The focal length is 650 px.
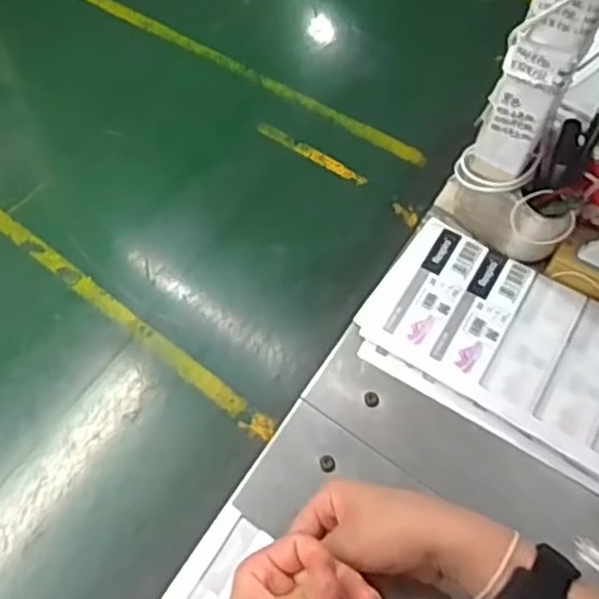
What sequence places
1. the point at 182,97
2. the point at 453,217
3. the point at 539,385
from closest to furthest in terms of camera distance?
the point at 539,385, the point at 453,217, the point at 182,97

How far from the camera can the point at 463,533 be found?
46.2 cm

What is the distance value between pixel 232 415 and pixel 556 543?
25.5 centimetres

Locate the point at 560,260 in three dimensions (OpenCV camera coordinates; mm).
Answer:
(224, -42, 624)

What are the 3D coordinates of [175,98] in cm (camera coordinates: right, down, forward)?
(-15.5, -25.2, 77.0)

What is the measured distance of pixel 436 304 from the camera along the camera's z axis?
2.002 feet

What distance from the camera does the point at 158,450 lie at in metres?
0.567

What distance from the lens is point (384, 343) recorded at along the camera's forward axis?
596 mm

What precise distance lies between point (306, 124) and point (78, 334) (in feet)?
1.155

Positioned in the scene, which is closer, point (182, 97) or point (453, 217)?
point (453, 217)

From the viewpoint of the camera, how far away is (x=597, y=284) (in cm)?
61.2

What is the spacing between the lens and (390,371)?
23.20 inches

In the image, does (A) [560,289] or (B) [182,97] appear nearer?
(A) [560,289]

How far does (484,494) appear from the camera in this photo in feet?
1.842

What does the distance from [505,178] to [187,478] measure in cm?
37.1

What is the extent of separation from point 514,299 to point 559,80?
0.200m

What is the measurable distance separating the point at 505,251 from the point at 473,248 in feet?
0.101

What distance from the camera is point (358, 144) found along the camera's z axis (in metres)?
0.741

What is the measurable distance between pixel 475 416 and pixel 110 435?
0.302 meters

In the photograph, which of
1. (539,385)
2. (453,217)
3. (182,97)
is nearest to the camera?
(539,385)

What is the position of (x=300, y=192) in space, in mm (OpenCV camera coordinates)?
(-2, -122, 719)

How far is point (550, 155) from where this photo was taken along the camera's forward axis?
0.591 meters
